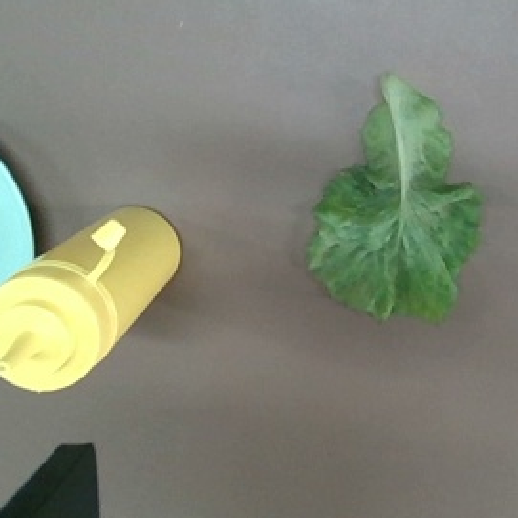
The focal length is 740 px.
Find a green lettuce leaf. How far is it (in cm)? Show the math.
Pixel: (390, 247)
Endpoints: (357, 308), (450, 132)
Size in pixels = √((450 − 357)² + (308 − 132)²) = 199 px
Physical size ≈ 14.1 cm
Depth = focal length × physical size / size in pixels = 740 × 14.1 / 199 = 52.4 cm
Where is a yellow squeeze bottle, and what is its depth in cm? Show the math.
Pixel: (54, 320)
Endpoints: (43, 257), (121, 335)
Size in pixels = √((121 − 43)² + (335 − 257)²) = 110 px
Physical size ≈ 5.8 cm
Depth = focal length × physical size / size in pixels = 740 × 5.8 / 110 = 39.0 cm
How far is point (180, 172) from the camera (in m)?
0.516
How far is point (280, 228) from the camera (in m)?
0.525
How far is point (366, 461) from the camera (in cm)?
56.1
